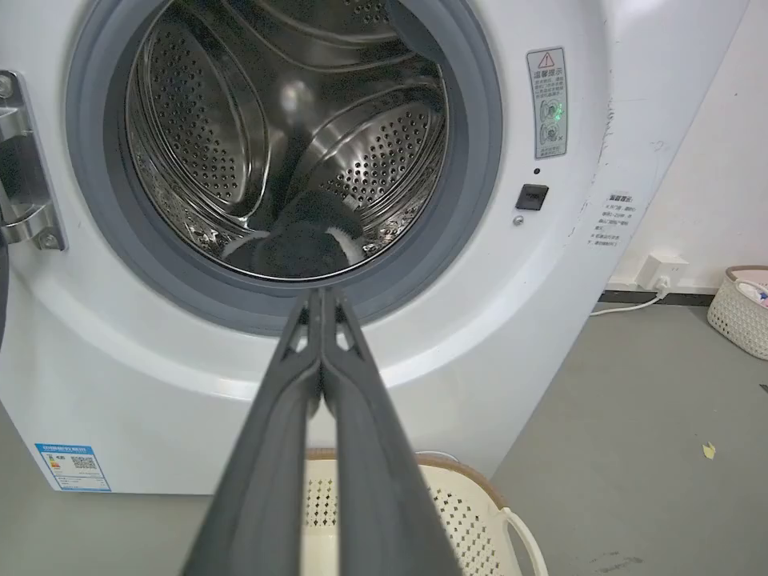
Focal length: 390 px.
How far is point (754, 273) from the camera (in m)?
1.014
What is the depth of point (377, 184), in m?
0.714
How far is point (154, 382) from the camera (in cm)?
40.6
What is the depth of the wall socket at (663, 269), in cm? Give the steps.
Physical span ≈ 10.2 cm
Edge pixels: (653, 290), (671, 255)
Span in the image = √((671 − 653)² + (290 − 255)²) = 39 px
Distance = focal length × physical span / span in the image = 390 × 10.2 / 39 = 102.0 cm
